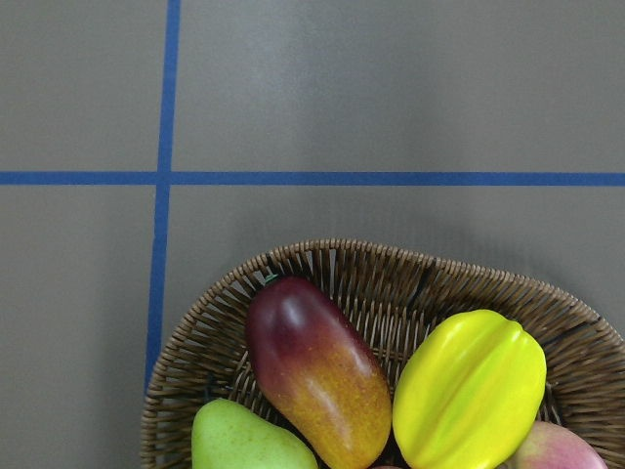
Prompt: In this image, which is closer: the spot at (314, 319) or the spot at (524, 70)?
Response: The spot at (314, 319), it seems.

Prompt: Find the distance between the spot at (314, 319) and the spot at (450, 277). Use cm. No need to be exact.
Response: Looks like 9 centimeters.

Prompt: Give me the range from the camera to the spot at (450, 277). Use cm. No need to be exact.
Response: The depth is 28 centimeters.

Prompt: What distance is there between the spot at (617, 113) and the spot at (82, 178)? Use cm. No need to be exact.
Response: About 40 centimeters, straight-line.

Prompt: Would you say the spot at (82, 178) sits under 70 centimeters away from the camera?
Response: yes

